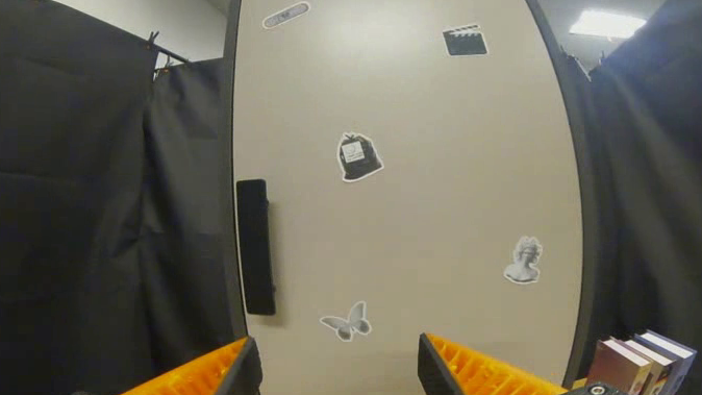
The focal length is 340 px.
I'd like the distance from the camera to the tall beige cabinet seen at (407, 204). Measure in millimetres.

Approximately 298 mm.

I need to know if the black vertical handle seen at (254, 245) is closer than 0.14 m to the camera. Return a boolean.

False

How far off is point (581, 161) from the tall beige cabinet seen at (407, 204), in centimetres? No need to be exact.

18 cm

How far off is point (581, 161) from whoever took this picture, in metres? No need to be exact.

Somewhere near 0.27 m.

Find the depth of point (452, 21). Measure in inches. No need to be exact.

Maybe 12 in.

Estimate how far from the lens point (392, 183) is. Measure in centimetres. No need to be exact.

About 30 cm.

